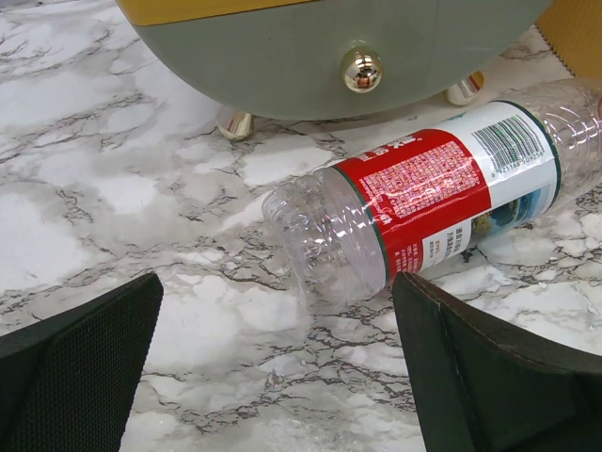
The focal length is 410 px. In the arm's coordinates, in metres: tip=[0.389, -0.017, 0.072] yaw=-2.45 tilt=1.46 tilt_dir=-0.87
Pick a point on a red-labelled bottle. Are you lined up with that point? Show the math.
Red-labelled bottle: pixel (387, 212)
Where the gripper would land if it went straight down: (292, 339)
Offset right in the image ≈ 0.045 m
Offset up in the image ≈ 0.030 m
Image right, in the arm's axes = (cos(yaw), sin(yaw)) = (cos(-2.45), sin(-2.45)) = (-0.770, -0.638)
Image up, in the arm's axes = (-sin(yaw), cos(yaw)) = (0.638, -0.770)
Move = offset right × image right + offset up × image up = 0.045 × (-0.770, -0.638) + 0.030 × (0.638, -0.770) = (-0.016, -0.052) m
Goal = tip + move = (0.389, -0.017) + (-0.016, -0.052) = (0.373, -0.069) m
Length of the move = √((-0.016)² + (-0.052)²) = 0.054 m
Lined up (within 0.02 m)? 0.054 ≥ 0.02, so no
